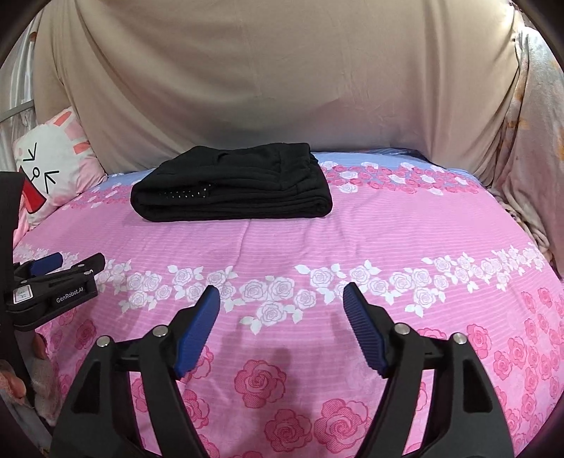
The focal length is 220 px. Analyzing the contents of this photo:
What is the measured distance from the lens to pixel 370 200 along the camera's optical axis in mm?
332

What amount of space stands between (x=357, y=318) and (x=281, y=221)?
0.211 metres

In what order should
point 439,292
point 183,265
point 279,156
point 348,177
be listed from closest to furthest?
point 439,292, point 183,265, point 279,156, point 348,177

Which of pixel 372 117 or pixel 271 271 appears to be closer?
pixel 271 271

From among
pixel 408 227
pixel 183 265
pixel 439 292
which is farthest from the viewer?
pixel 408 227

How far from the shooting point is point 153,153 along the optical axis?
524mm

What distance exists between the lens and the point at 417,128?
417 millimetres

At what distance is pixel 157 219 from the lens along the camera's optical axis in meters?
0.301

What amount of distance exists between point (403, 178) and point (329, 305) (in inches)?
13.89

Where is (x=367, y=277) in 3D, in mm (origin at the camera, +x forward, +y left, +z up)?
(206, -87, -48)

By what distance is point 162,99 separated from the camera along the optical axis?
0.383 meters

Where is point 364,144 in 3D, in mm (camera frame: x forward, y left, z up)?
(496, -213, 220)

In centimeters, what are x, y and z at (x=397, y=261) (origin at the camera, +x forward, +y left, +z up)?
(22.0, -13.2, -3.5)

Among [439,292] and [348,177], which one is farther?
[348,177]

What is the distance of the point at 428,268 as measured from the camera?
0.204 m

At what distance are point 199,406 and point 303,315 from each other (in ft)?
0.384

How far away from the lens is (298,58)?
318 millimetres

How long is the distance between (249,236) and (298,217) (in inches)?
2.85

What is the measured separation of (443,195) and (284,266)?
0.360m

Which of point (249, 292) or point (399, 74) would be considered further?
point (399, 74)

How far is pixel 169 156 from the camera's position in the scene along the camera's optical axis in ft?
1.750

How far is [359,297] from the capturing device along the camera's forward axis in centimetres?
10.1

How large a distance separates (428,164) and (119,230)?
69.9cm
